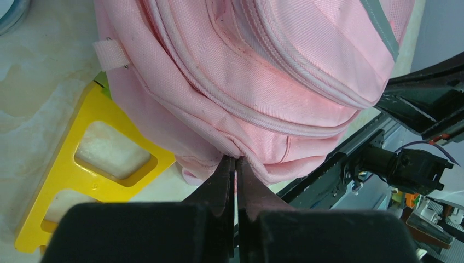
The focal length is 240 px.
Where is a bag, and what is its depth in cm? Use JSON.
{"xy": [245, 78], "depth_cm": 12.6}
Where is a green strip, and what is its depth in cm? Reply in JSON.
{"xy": [376, 16], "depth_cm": 15.7}
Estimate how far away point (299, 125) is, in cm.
15.8
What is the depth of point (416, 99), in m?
0.247
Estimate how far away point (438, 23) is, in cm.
59.8
